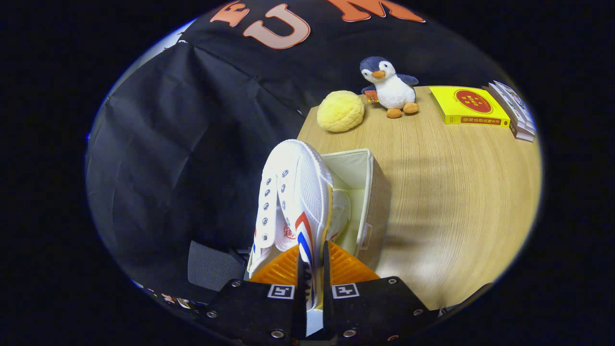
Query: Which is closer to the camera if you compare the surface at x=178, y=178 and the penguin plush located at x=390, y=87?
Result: penguin plush located at x=390, y=87
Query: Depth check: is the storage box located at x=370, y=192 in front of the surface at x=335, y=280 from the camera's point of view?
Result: No
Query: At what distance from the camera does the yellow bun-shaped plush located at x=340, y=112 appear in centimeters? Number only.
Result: 42.2
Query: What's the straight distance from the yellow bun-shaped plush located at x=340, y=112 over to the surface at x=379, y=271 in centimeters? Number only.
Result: 47.7
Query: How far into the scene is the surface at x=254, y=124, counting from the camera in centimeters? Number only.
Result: 87.3
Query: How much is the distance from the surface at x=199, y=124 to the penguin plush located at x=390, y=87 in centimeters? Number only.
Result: 88.0
